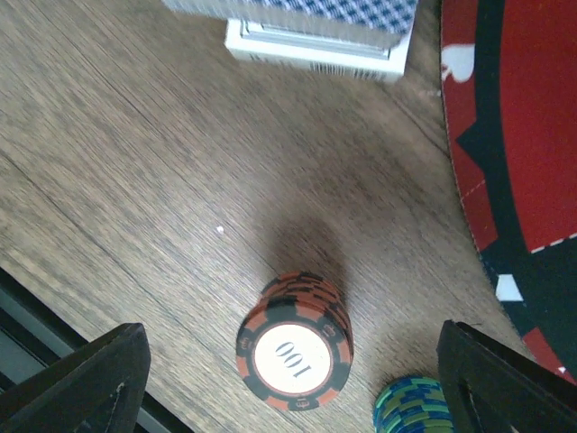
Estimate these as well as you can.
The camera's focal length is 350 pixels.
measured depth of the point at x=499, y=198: 14.1 cm
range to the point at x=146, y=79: 15.1 cm
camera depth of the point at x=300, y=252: 15.6 cm
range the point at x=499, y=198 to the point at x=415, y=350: 7.5 cm
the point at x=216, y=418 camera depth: 17.5 cm
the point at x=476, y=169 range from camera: 14.0 cm
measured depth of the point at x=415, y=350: 15.8 cm
